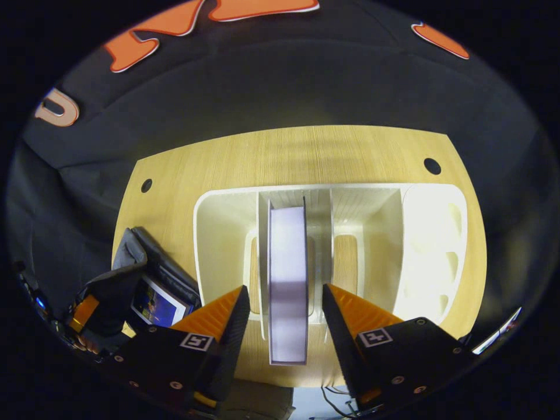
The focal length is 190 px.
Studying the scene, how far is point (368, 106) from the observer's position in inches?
12.50

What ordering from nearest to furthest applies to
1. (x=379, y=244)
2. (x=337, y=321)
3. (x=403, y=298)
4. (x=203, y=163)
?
(x=337, y=321) → (x=403, y=298) → (x=379, y=244) → (x=203, y=163)

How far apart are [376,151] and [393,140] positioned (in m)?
0.07

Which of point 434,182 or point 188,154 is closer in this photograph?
point 434,182

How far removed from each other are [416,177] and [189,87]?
53.1 cm

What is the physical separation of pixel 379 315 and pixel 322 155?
0.39m

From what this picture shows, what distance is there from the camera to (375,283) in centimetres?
25.3

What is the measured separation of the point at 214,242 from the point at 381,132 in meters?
0.48

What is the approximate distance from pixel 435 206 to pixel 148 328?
28.3cm

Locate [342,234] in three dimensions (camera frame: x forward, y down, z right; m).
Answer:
(0.334, 0.051, 0.116)

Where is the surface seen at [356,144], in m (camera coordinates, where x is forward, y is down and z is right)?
(0.404, -0.182, 0.185)

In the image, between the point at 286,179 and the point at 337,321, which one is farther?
the point at 286,179

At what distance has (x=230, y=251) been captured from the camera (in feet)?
1.02

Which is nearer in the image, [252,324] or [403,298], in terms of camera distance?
[403,298]

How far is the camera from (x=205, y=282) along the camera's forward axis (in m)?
0.22

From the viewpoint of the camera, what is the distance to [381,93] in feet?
0.85

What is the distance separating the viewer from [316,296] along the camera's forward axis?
0.31 meters

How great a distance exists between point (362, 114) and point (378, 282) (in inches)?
15.71

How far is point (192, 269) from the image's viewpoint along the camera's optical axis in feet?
1.26

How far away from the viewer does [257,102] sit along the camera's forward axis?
1.085 feet

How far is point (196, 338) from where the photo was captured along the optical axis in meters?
0.06

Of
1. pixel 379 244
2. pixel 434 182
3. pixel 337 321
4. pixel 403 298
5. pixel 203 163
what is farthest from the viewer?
pixel 203 163

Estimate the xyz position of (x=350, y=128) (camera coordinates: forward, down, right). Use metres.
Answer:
(0.418, -0.241, 0.183)
